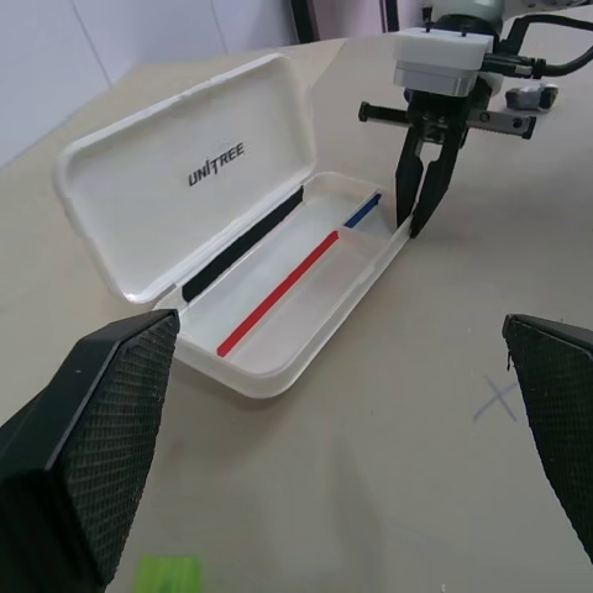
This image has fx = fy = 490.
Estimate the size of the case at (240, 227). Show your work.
True size ≈ 15.7 cm
Edges: (149, 108), (326, 340)
Size in pixels = √((326 − 149)² + (340 − 108)²) = 292 px
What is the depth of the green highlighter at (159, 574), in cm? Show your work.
True size ≈ 2.5 cm
Edges: (137, 574), (200, 574)
Size in pixels = 200 − 137 = 63 px
Depth = focal length × true size ÷ size in pixels = 490 × 2.5 ÷ 63 = 19.4 cm
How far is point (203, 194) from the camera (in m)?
0.311
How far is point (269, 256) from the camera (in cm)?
35.1
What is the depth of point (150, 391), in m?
0.084
